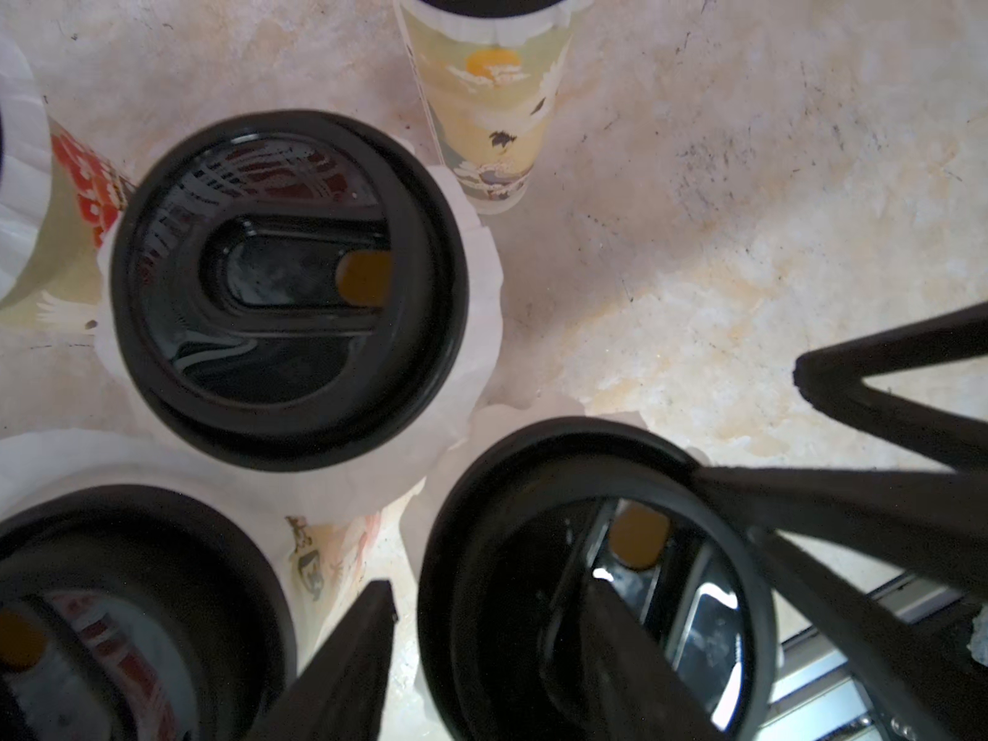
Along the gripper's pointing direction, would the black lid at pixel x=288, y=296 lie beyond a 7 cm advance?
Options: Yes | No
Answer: No
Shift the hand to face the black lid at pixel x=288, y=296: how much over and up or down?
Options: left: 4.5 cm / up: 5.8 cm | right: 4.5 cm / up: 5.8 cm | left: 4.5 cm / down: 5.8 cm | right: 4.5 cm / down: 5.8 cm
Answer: left: 4.5 cm / up: 5.8 cm
